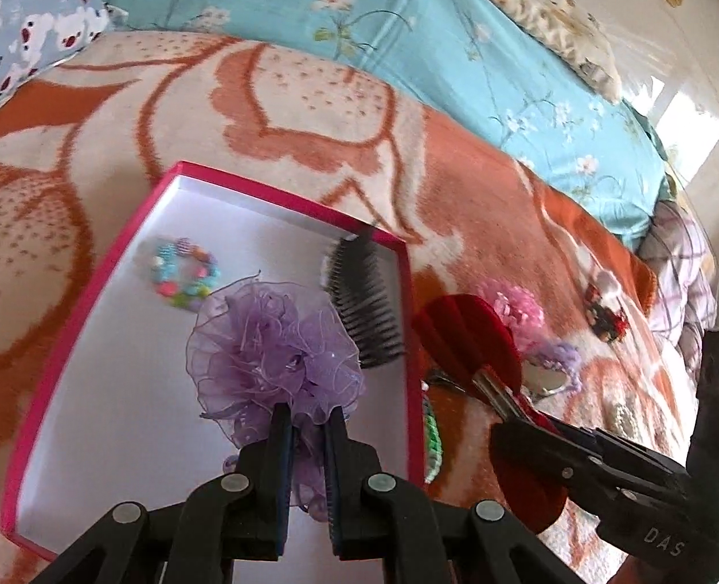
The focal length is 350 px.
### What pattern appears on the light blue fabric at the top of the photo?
The light blue fabric bears a pattern of white flowers with slender stems.

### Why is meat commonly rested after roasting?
Meat is rested after roasting so that it retains more of its juices when it is carved.

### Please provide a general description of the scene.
A shallow white tray with a bright pink rim rests on an orange and cream blanket, holding several personal accessories. Further small accessories lie on the blanket to the right, with patterned fabrics and pillows behind. Dark mechanical gripper parts extend into the view from the lower edge and the right side.

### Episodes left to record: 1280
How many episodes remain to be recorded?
There are 1280 episodes left to be recorded.

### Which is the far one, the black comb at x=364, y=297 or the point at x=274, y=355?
the black comb

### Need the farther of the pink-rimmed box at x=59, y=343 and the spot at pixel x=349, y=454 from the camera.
the pink-rimmed box at x=59, y=343

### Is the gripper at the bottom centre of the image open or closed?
The gripper is nearly closed, with only a narrow gap between its fingers.

